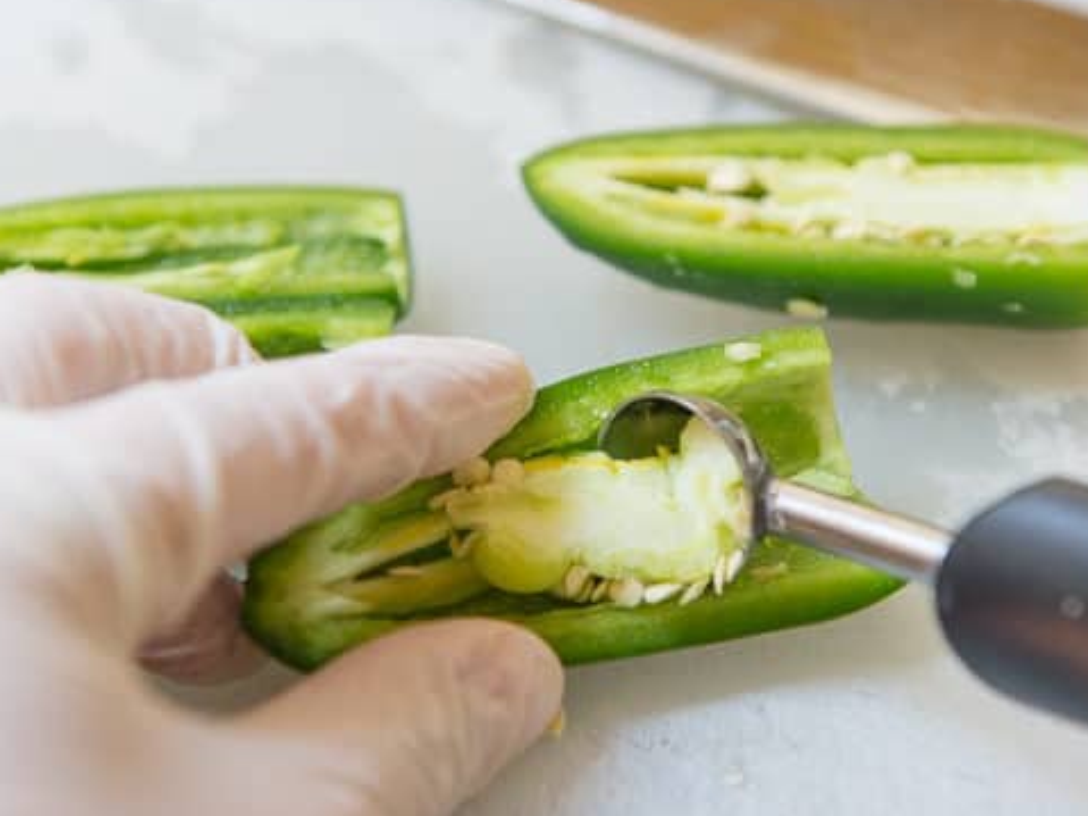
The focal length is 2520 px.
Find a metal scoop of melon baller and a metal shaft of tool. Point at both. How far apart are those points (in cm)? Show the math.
Metal scoop of melon baller: at (777, 494), depth ≈ 28.2 cm
Metal shaft of tool: at (855, 530), depth ≈ 27.3 cm
Offset across the image ≈ 0.9 cm
Depth offset = 28.2 − 27.3 = 0.9 cm
Distance = √(offset across the image² + depth offset²) = √(0.9² + 0.9²) = 1.3 cm
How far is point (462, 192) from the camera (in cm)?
36.5
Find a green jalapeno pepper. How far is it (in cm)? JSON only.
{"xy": [584, 526], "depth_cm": 29.7}
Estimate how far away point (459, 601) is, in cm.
29.9
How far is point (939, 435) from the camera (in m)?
0.329
